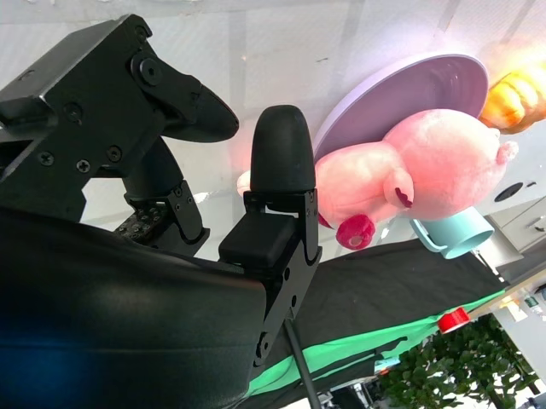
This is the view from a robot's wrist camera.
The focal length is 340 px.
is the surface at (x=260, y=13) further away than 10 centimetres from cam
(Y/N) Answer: Y
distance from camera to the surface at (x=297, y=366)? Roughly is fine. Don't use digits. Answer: seventy-three centimetres
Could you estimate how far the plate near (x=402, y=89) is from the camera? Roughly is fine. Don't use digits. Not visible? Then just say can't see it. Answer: thirty-one centimetres
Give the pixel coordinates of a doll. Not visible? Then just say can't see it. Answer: (x=417, y=175)
